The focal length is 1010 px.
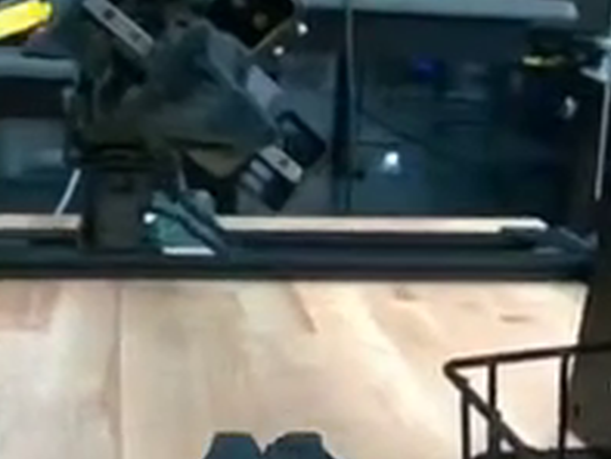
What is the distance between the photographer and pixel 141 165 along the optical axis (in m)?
0.734

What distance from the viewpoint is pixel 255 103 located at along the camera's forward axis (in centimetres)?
49.9

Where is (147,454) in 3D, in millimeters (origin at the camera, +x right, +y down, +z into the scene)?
(-80, 113, 491)

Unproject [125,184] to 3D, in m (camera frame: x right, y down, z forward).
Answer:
(-0.135, -0.033, 0.738)

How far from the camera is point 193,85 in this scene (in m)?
0.520

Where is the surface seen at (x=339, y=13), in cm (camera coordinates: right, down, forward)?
(3.1, -22.4, 108.1)

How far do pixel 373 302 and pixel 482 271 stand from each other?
0.382ft

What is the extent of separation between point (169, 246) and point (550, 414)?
32.7cm

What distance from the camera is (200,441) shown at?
0.511 metres

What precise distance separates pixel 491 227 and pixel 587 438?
442 mm

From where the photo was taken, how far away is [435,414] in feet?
1.845

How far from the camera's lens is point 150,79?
0.519 meters

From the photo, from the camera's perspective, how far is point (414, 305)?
29.22 inches

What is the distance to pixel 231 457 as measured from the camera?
0.315ft

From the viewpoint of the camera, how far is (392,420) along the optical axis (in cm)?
55.4
